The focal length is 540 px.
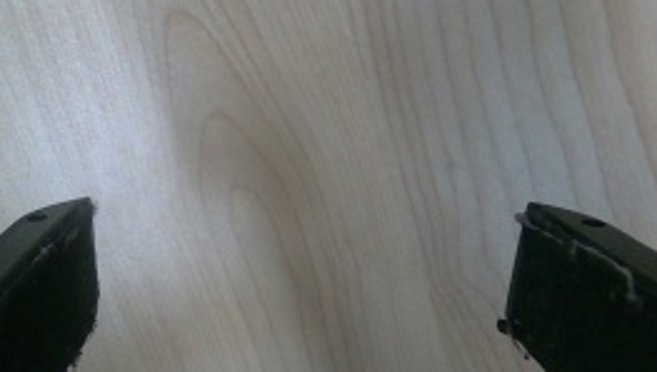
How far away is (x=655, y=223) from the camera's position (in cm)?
17.5

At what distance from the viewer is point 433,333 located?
17.3 cm

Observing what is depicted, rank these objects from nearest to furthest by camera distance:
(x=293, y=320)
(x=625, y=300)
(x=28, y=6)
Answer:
(x=625, y=300), (x=28, y=6), (x=293, y=320)

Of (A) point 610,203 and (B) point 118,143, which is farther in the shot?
(A) point 610,203

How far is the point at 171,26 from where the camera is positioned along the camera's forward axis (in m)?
0.14

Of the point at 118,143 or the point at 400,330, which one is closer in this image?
the point at 118,143

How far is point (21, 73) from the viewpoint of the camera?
14.1 cm

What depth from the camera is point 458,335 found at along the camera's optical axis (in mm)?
174

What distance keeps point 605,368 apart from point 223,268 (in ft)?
0.34

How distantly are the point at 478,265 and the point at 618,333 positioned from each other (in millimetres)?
90

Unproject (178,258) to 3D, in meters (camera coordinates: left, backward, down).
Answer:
(0.045, -0.157, 0.022)

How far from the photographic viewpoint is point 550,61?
162mm

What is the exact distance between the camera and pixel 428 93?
15.9cm

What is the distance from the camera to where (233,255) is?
0.522ft

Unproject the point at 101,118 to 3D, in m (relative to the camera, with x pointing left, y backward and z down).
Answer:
(0.064, -0.146, -0.019)

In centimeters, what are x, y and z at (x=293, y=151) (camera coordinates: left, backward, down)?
(1.0, -15.6, -1.0)

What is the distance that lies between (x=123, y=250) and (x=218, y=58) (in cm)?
6.3

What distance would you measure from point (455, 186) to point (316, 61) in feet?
0.18

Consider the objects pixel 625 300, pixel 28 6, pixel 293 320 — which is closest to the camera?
pixel 625 300

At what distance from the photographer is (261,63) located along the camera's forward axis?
0.15 metres

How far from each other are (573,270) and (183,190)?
0.10m

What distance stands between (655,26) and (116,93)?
0.15m

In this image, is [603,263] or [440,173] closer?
[603,263]
